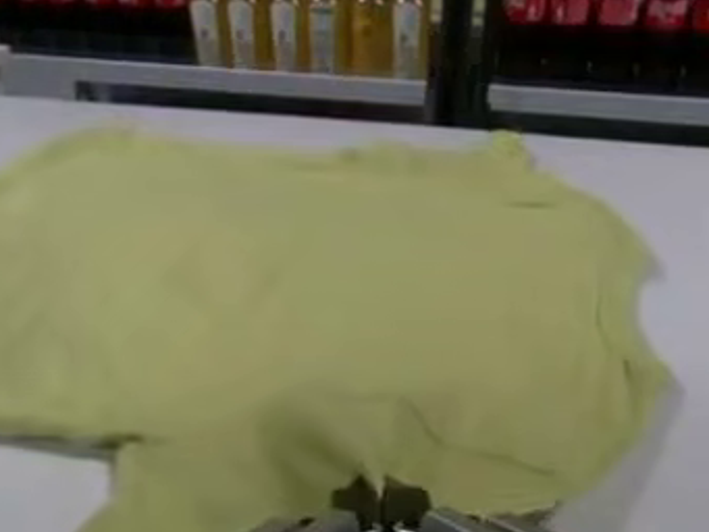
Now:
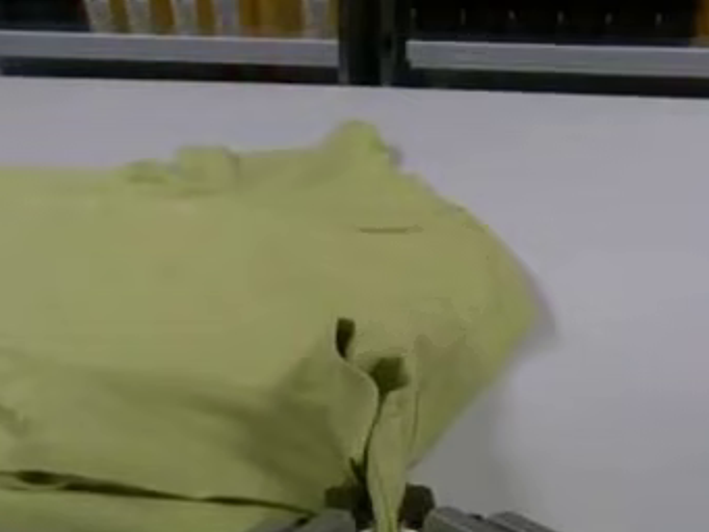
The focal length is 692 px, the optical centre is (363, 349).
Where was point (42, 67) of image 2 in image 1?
[149, 95]
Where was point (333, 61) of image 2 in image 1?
[419, 100]
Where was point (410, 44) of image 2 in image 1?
[491, 88]
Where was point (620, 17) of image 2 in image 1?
[695, 71]
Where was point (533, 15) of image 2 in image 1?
[610, 66]
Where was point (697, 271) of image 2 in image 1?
out of view
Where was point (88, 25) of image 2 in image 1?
[196, 60]
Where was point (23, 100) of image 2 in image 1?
[159, 126]
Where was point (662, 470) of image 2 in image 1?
out of view
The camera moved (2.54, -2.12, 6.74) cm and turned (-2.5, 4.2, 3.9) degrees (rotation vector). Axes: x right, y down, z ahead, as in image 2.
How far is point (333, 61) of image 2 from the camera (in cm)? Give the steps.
In image 1: (419, 100)
Lens distortion: small
Corrected for the turn = (419, 100) rotated by (2.5, -4.2, -3.9) degrees = (350, 64)
Shift in x = 350 - 333 = 17 px
Pixels from centre = 350 - 363 = -13 px
Depth = (focal length * move right - pixels from centre * move ahead) / shift = (692 * 2.54 - (-13) * 6.74) / 17 = (1757.68 - (-87.62)) / 17 = 1845.3 / 17 = 108.5 cm
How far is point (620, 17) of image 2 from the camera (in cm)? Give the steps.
In image 1: (695, 71)
Lens distortion: small
Corrected for the turn = (695, 71) rotated by (2.5, -4.2, -3.9) degrees = (620, 24)
Shift in y = 24 - 17 = 7 px, too small to triangulate
Depth by eye: about 102.9 cm
